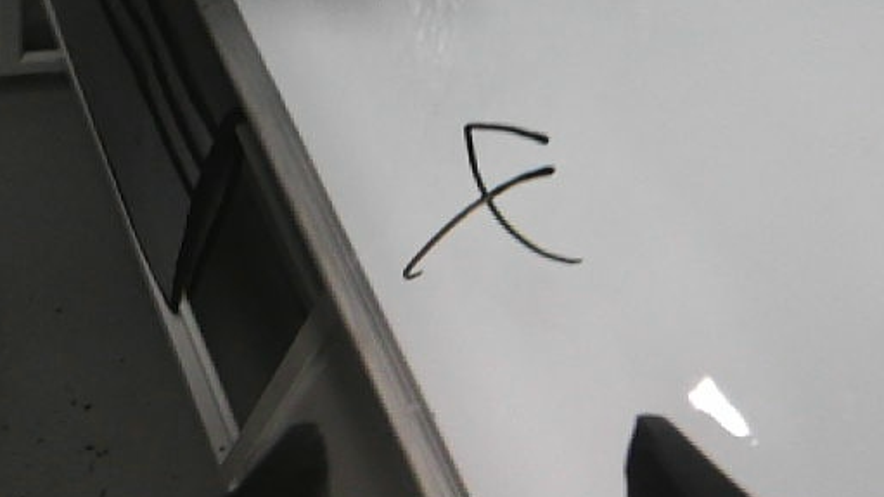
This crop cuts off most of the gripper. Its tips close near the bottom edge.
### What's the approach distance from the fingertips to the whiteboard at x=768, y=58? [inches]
9.5 in

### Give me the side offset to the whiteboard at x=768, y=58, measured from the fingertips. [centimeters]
11.3 cm to the right

